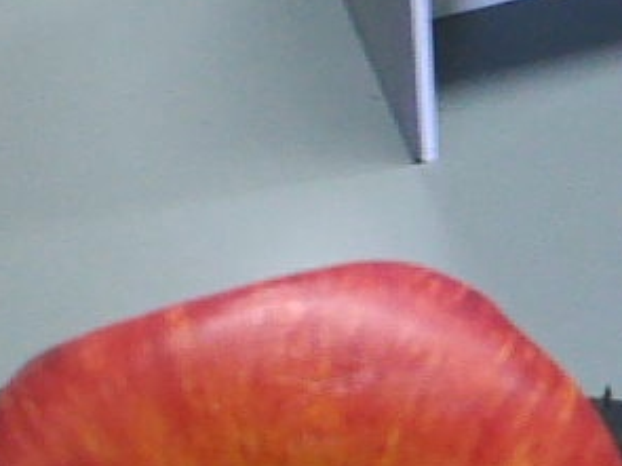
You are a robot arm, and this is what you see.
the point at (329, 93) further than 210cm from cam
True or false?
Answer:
False.
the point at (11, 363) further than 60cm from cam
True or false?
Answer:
True.
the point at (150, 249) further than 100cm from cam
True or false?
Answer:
True.
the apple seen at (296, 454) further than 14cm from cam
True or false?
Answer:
False.
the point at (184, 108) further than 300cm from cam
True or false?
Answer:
False.
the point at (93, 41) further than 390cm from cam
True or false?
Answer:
False.
